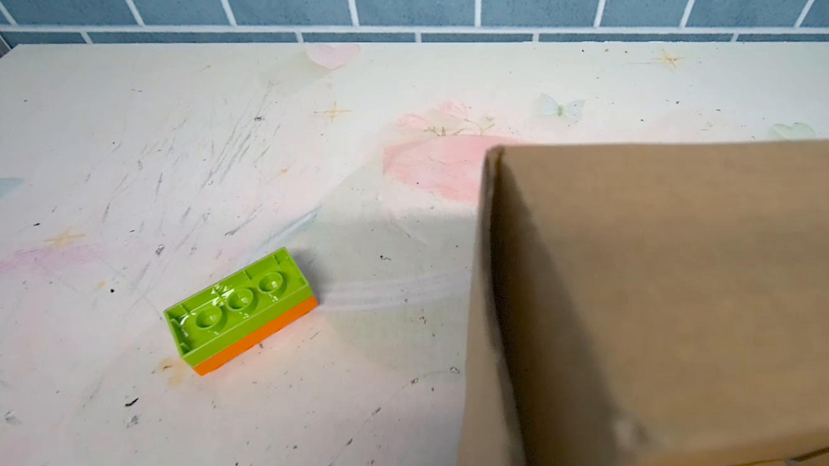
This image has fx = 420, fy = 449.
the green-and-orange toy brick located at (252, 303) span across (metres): 0.037
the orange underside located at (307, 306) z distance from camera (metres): 0.240
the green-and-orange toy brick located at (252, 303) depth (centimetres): 22.4
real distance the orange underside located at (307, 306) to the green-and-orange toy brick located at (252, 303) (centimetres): 2.8
